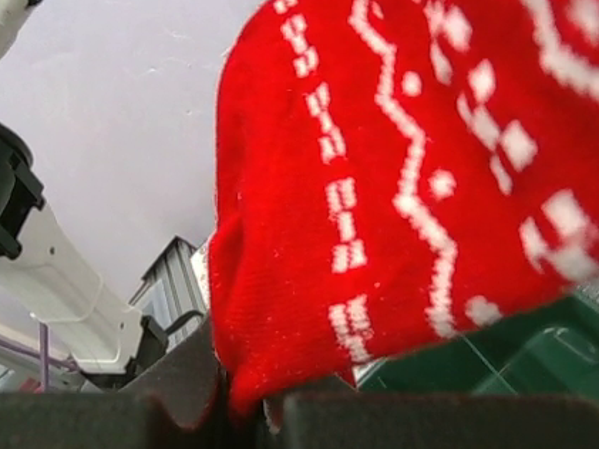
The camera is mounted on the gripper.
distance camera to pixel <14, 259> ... 39.2 cm
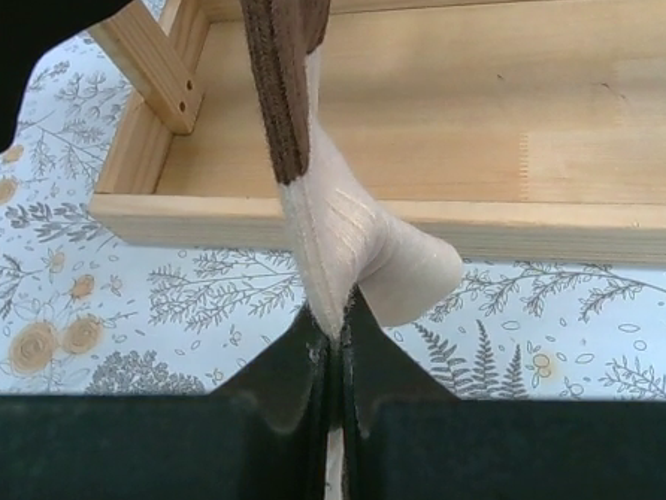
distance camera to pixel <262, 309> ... 40.5 cm
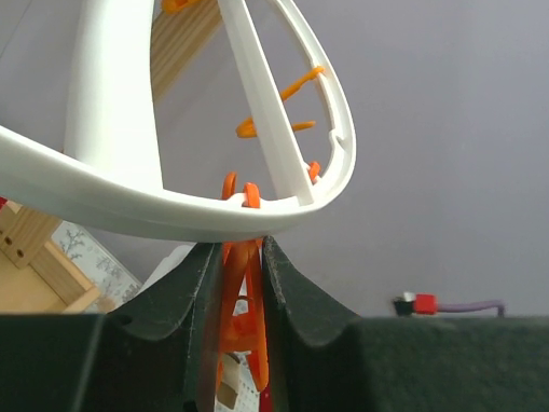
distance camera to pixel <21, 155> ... 7.5 cm
